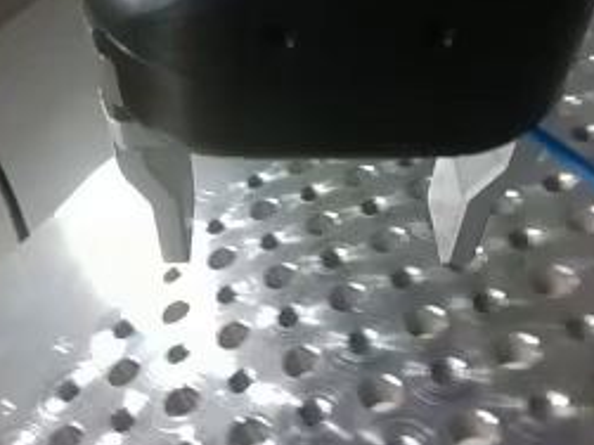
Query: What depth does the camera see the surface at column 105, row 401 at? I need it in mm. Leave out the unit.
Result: 168
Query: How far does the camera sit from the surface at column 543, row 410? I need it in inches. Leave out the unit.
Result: 5.4
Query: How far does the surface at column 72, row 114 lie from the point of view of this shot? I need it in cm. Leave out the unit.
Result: 180.6
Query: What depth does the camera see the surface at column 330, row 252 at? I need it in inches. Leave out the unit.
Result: 7.3
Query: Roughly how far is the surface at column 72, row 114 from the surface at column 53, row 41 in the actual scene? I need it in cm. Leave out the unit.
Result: 50.1
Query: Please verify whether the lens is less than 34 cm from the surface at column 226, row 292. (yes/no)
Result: Yes
